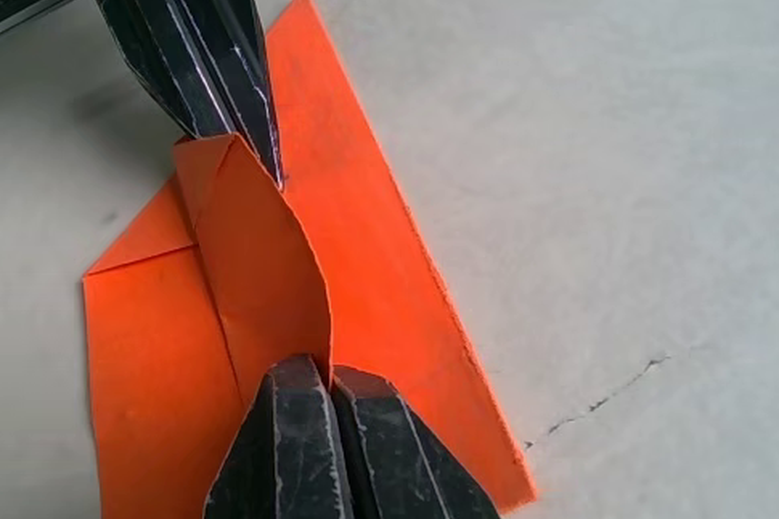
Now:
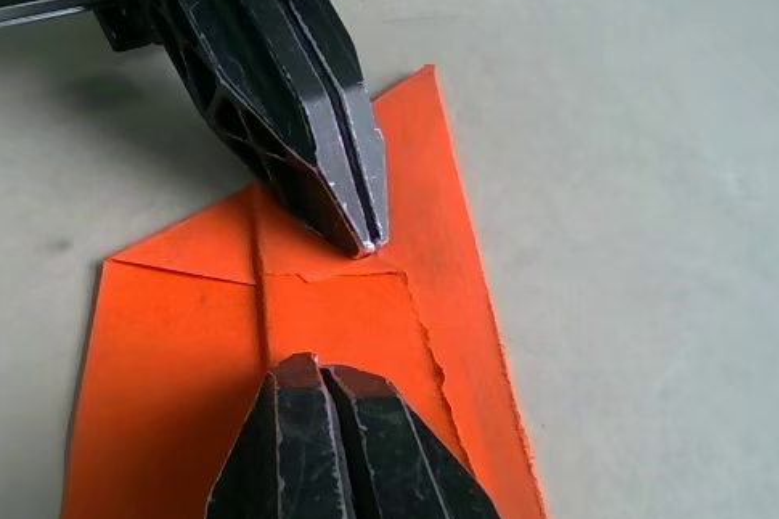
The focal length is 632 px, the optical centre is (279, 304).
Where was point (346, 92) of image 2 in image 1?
moved
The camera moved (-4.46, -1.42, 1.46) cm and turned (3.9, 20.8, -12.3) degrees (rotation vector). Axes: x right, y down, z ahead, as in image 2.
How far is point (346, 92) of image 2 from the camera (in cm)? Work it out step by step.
In image 1: it moved, so can't triangulate
Depth by eye ≈ 11.2 cm
